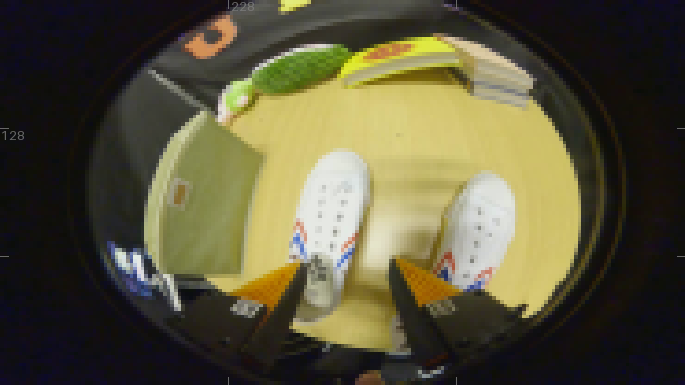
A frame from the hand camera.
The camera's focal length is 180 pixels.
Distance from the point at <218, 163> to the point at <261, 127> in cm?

approximately 21.5 centimeters

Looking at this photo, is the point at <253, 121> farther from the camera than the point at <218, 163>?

yes

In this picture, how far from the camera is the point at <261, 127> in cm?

approximately 36.8 centimeters

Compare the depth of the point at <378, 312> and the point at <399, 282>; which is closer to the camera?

the point at <399, 282>

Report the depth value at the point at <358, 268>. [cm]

approximately 20.4 centimeters

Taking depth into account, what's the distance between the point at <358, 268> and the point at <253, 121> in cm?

approximately 48.4 centimeters

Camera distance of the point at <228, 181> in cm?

approximately 23.5 centimeters

